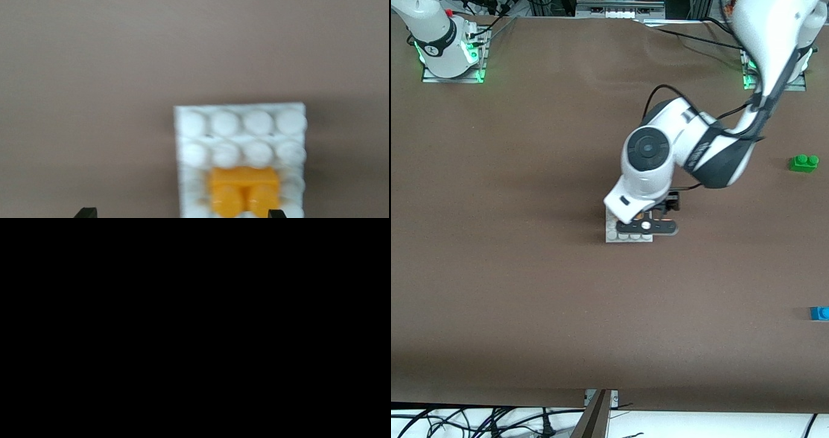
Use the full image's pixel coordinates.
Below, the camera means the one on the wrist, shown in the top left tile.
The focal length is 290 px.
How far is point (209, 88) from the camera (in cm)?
29.1
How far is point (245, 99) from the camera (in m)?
0.29
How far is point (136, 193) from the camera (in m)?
0.32
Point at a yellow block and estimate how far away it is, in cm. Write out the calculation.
Position in the image: (244, 190)
Endpoints: (209, 192), (279, 192)
Size in the image = 279 - 209 = 70 px
Actual size ~ 6.2 cm
Depth = focal length * actual size / size in the image = 290 * 6.2 / 70 = 25.7 cm
